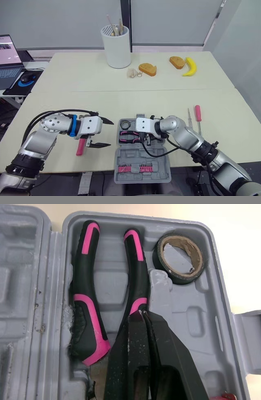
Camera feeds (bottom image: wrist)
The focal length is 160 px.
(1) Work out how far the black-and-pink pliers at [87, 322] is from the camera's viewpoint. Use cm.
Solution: That's 9.5 cm.
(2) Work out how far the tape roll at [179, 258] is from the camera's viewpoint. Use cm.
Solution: That's 12.9 cm.
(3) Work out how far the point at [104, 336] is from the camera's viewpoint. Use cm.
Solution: That's 9.7 cm.
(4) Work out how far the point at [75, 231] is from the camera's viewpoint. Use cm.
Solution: That's 11.8 cm.
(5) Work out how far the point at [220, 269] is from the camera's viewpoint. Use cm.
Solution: That's 12.2 cm.
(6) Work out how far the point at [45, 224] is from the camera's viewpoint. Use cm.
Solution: That's 10.7 cm.
